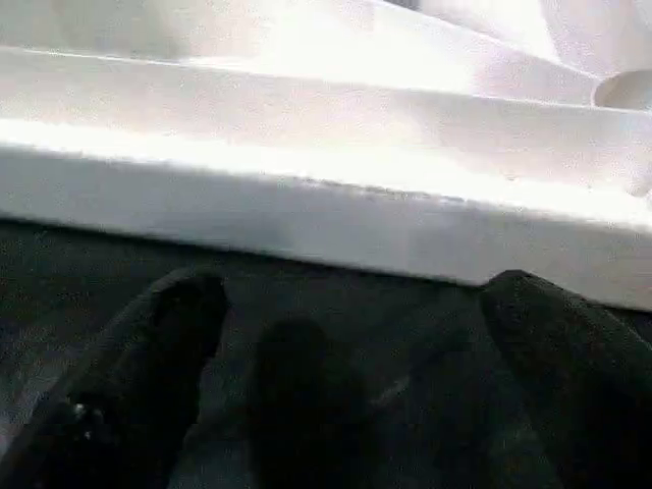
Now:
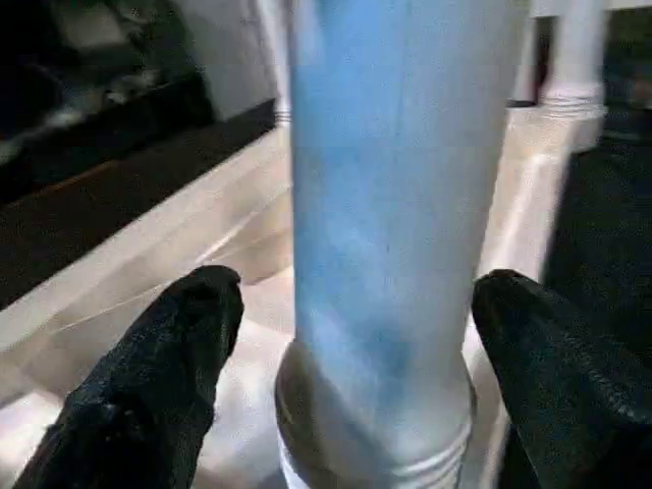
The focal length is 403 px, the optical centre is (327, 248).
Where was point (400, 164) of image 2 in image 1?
out of view
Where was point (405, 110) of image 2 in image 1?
out of view
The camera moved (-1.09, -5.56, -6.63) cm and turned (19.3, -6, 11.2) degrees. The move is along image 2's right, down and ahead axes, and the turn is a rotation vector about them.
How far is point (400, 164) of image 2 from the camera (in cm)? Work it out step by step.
Match in image 1: out of view, so can't triangulate
Estimated depth ≈ 6.5 cm
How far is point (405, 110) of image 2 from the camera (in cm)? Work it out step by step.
Match in image 1: out of view, so can't triangulate
Estimated depth ≈ 6.1 cm
